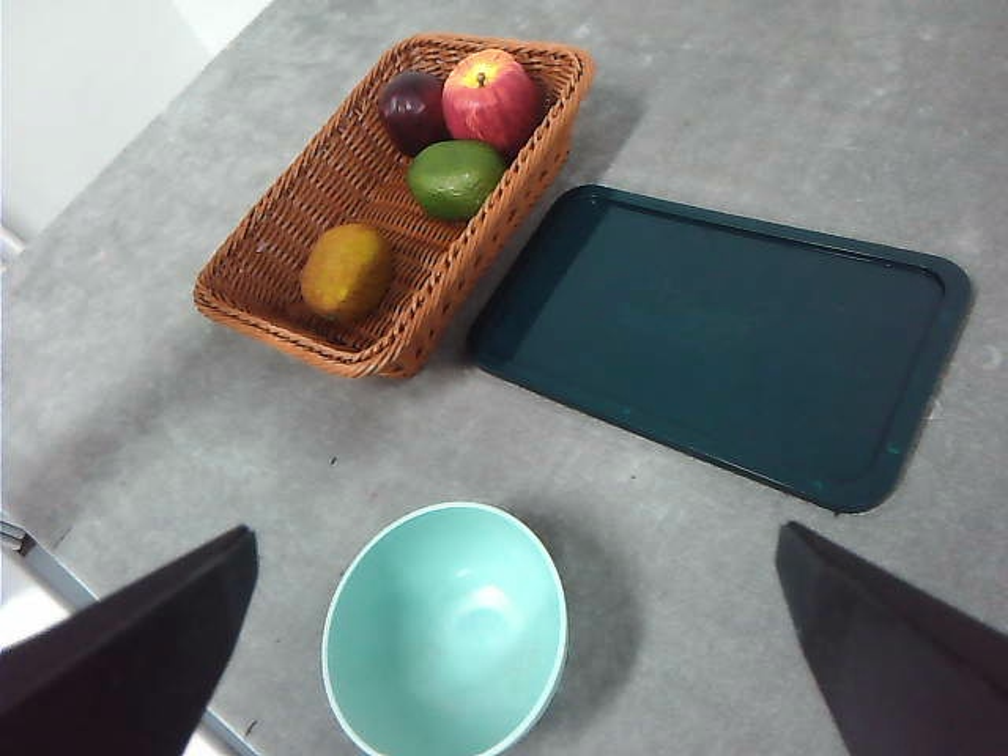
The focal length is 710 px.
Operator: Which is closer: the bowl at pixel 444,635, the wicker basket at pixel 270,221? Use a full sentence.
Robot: Comparing the bowl at pixel 444,635 with the wicker basket at pixel 270,221, the nearer to the camera is the bowl.
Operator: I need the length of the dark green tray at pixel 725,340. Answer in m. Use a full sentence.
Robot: In the real world, the longest dimension of the dark green tray at pixel 725,340 is about 0.268 m.
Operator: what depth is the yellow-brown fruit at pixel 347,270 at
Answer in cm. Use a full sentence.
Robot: From the viewpoint of this photo, the yellow-brown fruit at pixel 347,270 is 47.7 cm away.
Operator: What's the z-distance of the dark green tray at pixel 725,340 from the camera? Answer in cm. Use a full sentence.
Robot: Along the camera's viewing axis, the dark green tray at pixel 725,340 is 41.9 cm out.
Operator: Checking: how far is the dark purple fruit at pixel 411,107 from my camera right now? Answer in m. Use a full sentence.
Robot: From the lens, the dark purple fruit at pixel 411,107 is about 0.526 m away.
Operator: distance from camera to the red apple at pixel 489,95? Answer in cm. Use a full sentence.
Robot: In camera coordinates, the red apple at pixel 489,95 has a depth of 48.9 cm.
